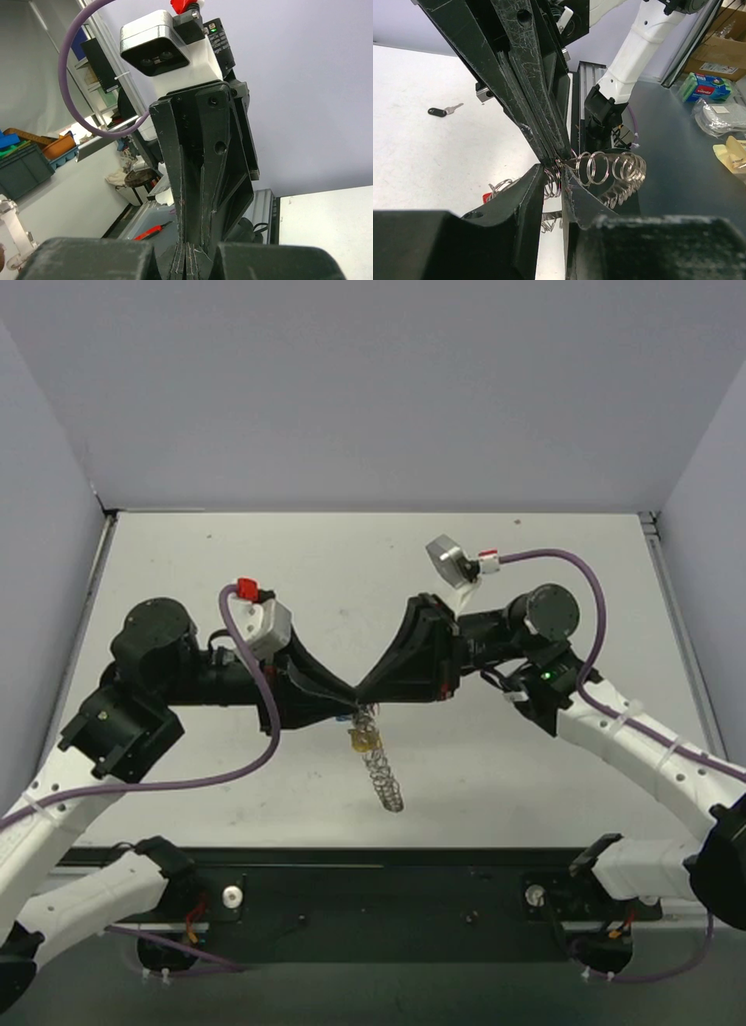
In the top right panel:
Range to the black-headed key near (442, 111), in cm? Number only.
61.1
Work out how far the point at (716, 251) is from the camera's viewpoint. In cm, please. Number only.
3.0
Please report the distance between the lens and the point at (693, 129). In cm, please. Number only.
70.7
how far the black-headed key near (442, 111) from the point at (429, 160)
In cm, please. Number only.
14.5
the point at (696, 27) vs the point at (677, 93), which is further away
point at (677, 93)
